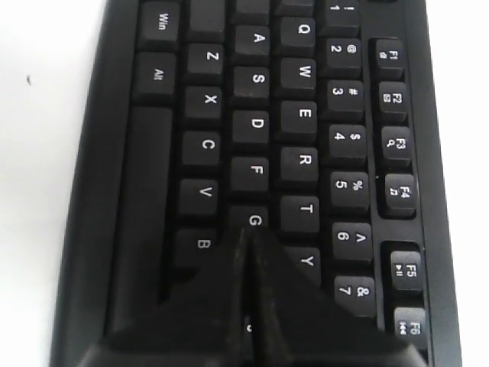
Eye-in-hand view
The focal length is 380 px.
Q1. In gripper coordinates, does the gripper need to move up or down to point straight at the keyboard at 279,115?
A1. up

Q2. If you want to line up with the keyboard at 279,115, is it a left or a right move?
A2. right

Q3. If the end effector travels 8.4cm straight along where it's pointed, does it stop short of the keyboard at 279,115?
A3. nope

